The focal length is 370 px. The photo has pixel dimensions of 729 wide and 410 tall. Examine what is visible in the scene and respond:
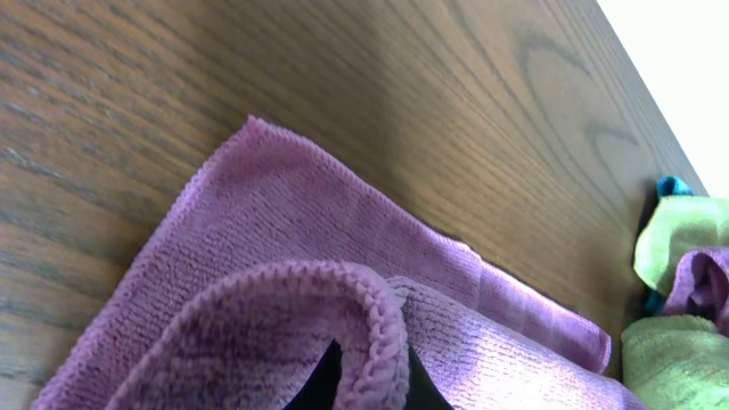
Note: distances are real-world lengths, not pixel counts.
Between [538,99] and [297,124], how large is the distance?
17.6 centimetres

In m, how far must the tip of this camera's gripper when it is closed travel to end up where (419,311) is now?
0.056

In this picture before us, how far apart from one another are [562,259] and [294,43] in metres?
0.230

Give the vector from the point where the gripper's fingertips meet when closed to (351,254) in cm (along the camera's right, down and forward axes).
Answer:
(-0.5, -1.4, 5.2)

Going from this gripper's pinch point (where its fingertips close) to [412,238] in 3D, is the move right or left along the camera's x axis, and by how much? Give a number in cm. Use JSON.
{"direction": "right", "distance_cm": 2.1}

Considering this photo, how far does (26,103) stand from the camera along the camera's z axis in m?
0.094

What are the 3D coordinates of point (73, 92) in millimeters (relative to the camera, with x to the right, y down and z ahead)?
(-80, -31, 99)

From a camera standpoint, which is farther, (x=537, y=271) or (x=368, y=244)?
(x=537, y=271)

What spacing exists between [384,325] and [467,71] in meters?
0.164

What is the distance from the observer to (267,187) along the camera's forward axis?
129mm

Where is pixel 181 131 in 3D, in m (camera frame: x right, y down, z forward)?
(-0.058, -0.023, 0.115)

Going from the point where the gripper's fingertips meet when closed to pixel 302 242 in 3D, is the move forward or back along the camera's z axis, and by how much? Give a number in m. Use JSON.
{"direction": "forward", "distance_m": 0.041}

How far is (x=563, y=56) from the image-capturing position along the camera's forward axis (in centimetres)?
26.2

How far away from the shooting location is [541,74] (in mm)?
244

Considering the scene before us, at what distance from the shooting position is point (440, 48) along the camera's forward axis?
0.185 metres

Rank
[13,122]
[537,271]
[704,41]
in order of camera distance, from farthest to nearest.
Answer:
[704,41] → [537,271] → [13,122]

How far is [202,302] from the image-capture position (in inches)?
3.95

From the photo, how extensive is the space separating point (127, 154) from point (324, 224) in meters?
0.067

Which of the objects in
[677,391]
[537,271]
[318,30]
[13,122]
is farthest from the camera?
[677,391]

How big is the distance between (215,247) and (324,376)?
2.73 inches

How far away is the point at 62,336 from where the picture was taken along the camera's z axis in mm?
98

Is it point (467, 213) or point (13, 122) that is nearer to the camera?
point (13, 122)

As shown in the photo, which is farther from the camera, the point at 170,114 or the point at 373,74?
the point at 373,74

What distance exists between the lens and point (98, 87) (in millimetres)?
102

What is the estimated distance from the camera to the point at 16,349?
9.3 centimetres

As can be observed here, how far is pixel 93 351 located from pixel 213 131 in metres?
0.071

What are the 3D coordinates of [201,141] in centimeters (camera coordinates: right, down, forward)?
(-5.4, -2.1, 11.9)
